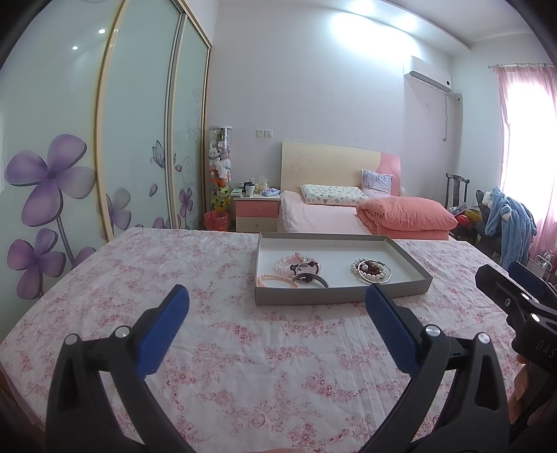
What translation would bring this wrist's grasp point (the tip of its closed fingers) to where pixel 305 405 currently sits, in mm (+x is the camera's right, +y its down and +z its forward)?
(28, 146, 29)

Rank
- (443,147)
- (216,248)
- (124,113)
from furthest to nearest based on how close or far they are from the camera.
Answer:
(443,147), (124,113), (216,248)

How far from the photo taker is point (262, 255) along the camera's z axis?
0.45 m

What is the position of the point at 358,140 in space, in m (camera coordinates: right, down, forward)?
(0.952, -1.033, 2.264)

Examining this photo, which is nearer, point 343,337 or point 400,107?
point 343,337

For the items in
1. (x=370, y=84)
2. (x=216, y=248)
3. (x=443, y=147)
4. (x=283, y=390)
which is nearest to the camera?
(x=283, y=390)

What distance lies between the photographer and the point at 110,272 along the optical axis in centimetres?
33.4

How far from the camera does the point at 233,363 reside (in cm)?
20.8

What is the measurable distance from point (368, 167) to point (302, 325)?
2.43m

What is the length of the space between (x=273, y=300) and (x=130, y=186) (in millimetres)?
1148

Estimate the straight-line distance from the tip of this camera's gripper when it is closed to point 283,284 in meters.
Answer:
0.24

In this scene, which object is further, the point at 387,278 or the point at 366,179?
the point at 366,179

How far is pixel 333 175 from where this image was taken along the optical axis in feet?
7.63

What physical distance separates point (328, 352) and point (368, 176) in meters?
2.34

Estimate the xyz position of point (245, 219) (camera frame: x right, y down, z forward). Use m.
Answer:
(-0.331, -0.086, 2.171)

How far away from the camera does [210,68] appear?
1893mm

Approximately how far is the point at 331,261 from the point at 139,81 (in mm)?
1394

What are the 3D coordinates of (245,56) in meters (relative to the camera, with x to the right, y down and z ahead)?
(-0.366, -1.964, 1.871)

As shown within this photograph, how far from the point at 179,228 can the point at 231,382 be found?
5.733 ft

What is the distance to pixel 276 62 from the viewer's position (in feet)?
6.29

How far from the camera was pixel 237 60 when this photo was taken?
1880 mm

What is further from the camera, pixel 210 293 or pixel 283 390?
pixel 210 293

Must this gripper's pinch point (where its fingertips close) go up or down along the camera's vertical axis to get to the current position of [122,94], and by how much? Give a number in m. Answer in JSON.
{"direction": "up", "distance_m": 0.738}

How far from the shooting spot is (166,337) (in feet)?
0.25

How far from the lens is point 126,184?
95.9 cm

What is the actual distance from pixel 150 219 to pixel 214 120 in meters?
1.45

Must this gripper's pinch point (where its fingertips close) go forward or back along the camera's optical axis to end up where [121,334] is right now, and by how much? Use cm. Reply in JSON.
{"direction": "back", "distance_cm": 7.2}
